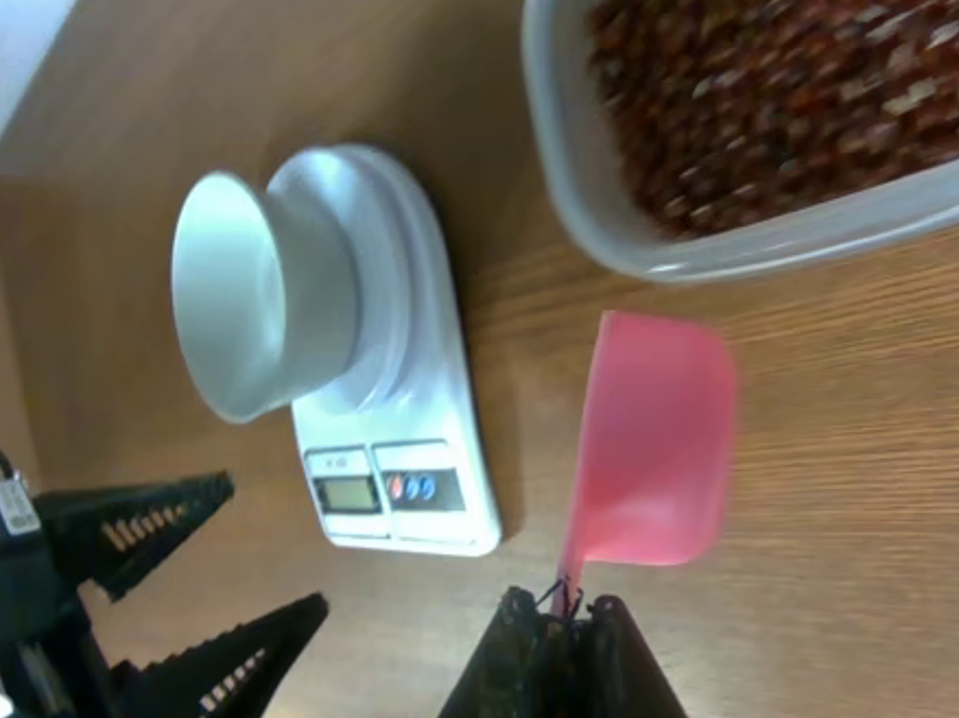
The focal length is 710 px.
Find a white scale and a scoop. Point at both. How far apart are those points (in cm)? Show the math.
White scale: at (387, 424), depth ≈ 37.8 cm
Scoop: at (662, 380), depth ≈ 11.2 cm
Gap in the image plane ≈ 11.8 cm
Depth gap = 37.8 - 11.2 = 26.6 cm
Distance = √(gap in the image plane² + depth gap²) = √(11.8² + 26.6²) = 29.1 cm
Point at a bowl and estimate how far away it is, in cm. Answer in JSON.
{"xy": [944, 195], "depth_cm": 15.4}
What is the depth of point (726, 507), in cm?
27.9
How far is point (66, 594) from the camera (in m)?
0.259
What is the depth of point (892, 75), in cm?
18.1
